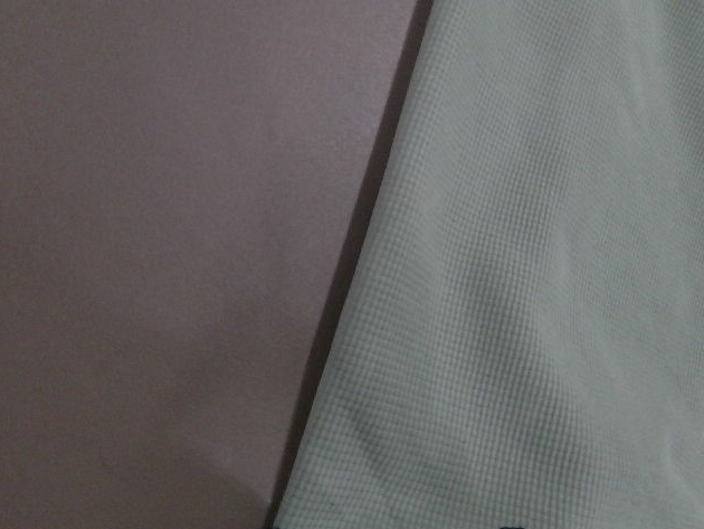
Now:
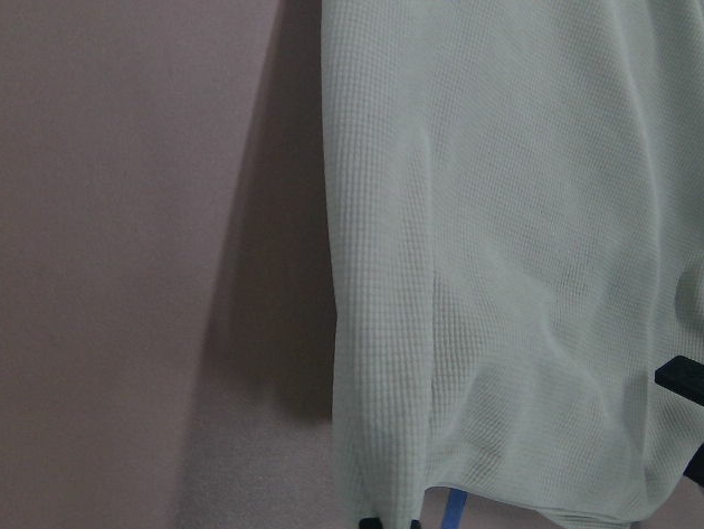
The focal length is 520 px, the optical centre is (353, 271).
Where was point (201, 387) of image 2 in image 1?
[272, 515]
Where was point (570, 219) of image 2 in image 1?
[682, 321]
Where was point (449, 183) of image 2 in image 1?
[566, 275]
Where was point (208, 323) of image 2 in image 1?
[288, 433]
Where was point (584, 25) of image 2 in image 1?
out of view
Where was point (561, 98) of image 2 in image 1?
[678, 185]
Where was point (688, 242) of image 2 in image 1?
out of view
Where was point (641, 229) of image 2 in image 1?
out of view
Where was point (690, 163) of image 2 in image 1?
out of view
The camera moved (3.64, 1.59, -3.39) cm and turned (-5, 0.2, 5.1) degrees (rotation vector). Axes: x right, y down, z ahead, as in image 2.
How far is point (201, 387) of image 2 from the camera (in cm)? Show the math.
Same point in image 1: (272, 515)
Lens distortion: small
With the camera's turn undone = (272, 515) rotated by (5, -0.2, -5.1) degrees = (292, 468)
Disparity in x = 292 - 201 = 91 px
Pixels from centre = 292 - 353 = -61 px
Depth = (focal length * move right - pixels from centre * move ahead) / disparity = (520 * 3.64 - (-61) * (-3.39)) / 91 = (1892.8 - 206.79) / 91 = 1686.01 / 91 = 18.5 cm
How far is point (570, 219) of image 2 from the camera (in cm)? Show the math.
Same point in image 1: (682, 321)
Lens distortion: small
With the camera's turn undone = (682, 321) rotated by (5, -0.2, -5.1) degrees = (680, 246)
Disparity in x = 680 - 570 = 110 px
Pixels from centre = 680 - 353 = 327 px
Depth = (focal length * move right - pixels from centre * move ahead) / disparity = (520 * 3.64 - 327 * (-3.39)) / 110 = (1892.8 - (-1108.53)) / 110 = 3001.33 / 110 = 27.3 cm
